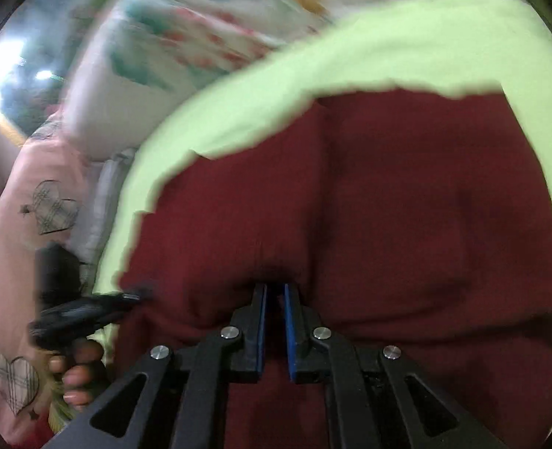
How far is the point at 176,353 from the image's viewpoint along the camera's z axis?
0.069 metres

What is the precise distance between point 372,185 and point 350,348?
9.8 cm

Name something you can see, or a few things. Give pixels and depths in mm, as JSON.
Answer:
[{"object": "sheet", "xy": [313, 72], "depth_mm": 266}, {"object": "garment", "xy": [406, 195], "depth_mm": 118}]

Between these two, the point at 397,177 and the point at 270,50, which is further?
the point at 270,50

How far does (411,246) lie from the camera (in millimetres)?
105

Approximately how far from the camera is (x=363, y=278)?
11.1cm

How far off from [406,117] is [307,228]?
117mm

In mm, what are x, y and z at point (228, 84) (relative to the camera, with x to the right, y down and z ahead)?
(-100, -298, 405)

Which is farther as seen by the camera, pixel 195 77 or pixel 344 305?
pixel 195 77

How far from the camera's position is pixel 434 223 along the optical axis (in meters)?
0.102

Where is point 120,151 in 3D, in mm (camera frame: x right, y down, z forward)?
(-503, -240, 576)

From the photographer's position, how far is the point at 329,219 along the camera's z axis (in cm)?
13.4

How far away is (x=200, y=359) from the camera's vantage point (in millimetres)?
63

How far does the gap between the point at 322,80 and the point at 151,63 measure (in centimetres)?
42.5

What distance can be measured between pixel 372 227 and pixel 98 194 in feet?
2.445

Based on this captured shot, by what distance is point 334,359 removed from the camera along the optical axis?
6.4 centimetres

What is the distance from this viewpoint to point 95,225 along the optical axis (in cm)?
49.3

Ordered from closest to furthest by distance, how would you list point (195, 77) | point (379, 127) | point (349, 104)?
point (379, 127) → point (349, 104) → point (195, 77)
